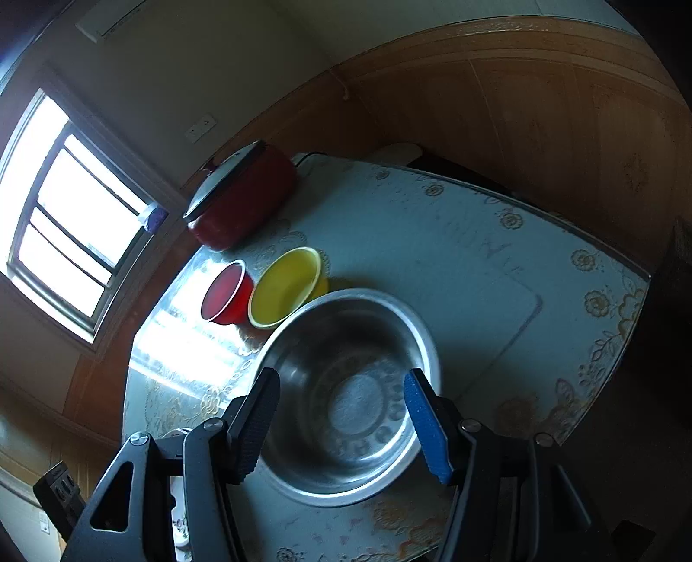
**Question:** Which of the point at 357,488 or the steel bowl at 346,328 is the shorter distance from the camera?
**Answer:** The point at 357,488

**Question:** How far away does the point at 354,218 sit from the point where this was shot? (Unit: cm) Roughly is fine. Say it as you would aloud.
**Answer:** Thirty-nine centimetres

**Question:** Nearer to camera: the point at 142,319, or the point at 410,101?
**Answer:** The point at 410,101

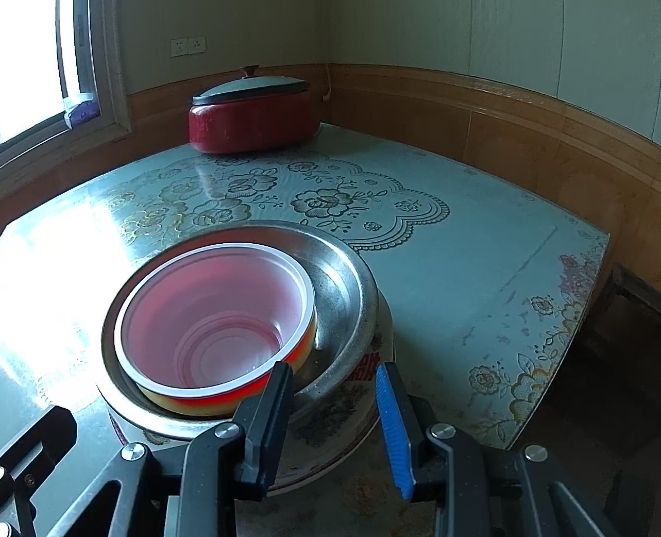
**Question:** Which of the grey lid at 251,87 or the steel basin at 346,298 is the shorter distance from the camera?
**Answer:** The steel basin

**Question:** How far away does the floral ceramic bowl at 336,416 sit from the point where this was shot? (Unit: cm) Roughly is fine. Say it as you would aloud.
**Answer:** Fifteen centimetres

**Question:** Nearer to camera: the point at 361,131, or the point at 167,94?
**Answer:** The point at 167,94

